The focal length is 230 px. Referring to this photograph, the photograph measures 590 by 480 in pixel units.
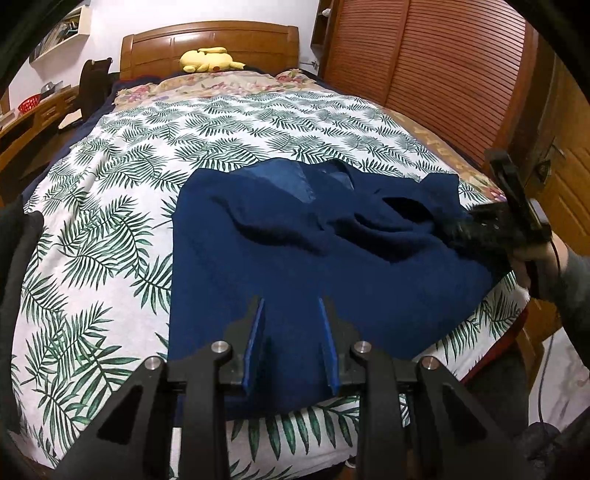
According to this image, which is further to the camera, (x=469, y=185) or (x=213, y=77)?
(x=213, y=77)

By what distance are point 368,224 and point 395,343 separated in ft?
0.40

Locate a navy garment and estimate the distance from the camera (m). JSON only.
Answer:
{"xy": [313, 251], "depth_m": 0.210}

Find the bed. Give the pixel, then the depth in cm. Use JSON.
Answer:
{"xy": [122, 206], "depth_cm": 26.8}

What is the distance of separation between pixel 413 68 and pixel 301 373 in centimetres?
126.4

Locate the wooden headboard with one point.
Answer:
[207, 40]

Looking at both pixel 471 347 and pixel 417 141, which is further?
pixel 417 141

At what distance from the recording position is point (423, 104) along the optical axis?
78.3 centimetres

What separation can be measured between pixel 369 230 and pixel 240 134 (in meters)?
0.43

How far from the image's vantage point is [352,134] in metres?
0.59

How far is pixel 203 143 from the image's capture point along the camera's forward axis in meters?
0.44

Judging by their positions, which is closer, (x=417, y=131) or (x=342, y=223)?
(x=342, y=223)

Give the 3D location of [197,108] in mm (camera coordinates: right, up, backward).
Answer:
(-334, 476, -633)

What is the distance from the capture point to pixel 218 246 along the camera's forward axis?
0.660ft

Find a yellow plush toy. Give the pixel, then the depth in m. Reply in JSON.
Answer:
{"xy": [210, 59], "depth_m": 1.084}

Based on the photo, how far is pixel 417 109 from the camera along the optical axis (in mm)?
823

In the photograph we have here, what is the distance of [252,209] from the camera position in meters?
0.25

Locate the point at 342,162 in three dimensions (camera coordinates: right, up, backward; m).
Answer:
(0.090, 0.153, -0.394)

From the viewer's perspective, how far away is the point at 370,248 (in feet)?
0.72

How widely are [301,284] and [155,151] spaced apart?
437 mm

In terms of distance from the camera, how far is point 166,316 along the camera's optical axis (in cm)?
17.7
